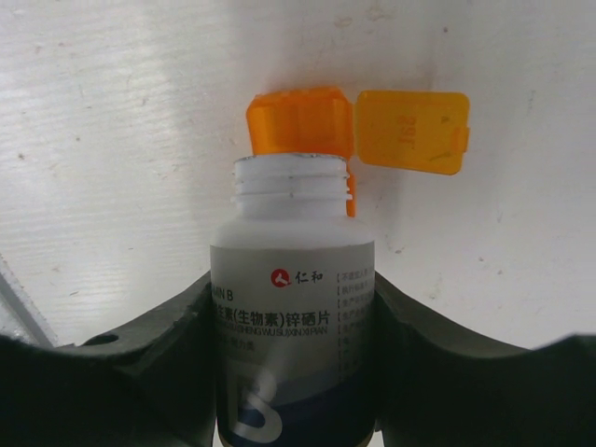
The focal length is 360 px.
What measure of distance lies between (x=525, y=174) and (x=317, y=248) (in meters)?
0.14

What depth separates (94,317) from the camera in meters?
0.22

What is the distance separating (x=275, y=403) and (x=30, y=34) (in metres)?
0.16

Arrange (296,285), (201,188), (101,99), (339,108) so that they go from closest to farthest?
1. (296,285)
2. (339,108)
3. (101,99)
4. (201,188)

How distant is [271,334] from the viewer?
93 millimetres

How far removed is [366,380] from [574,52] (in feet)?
0.50

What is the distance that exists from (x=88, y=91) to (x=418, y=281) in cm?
18.8

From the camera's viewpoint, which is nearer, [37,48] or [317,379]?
[317,379]

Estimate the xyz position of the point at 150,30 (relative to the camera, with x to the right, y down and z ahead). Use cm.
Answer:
(-5.6, -7.4, 13.8)

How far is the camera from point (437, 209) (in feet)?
0.60

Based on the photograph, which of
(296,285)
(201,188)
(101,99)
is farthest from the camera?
(201,188)

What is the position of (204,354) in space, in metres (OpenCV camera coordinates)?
(-0.025, 0.035, 0.096)

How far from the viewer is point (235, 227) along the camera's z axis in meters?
0.10

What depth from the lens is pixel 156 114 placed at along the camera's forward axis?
0.15 metres

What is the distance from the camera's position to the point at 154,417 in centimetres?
6.6

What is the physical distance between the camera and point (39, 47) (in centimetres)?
14.0

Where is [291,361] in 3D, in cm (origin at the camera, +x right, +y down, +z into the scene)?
(-0.2, 3.5, 9.3)

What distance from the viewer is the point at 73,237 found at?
0.615ft

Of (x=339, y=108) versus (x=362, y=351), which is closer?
(x=362, y=351)

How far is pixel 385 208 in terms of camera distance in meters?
0.18

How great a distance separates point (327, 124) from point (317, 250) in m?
0.06

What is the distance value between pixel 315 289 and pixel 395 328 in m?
0.02
